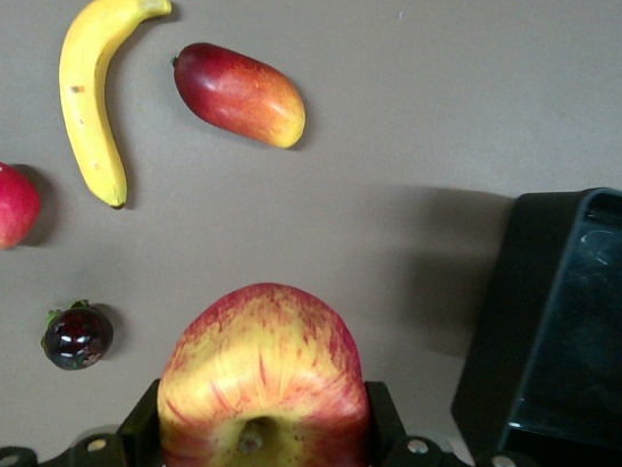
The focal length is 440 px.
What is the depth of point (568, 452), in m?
0.44
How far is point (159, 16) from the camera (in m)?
0.40
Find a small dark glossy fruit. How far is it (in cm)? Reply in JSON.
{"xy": [77, 339], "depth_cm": 40.7}
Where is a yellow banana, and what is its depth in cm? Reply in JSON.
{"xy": [107, 21], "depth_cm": 37.0}
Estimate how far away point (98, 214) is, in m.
0.43
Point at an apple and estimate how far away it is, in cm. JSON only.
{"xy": [263, 401], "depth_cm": 12.5}
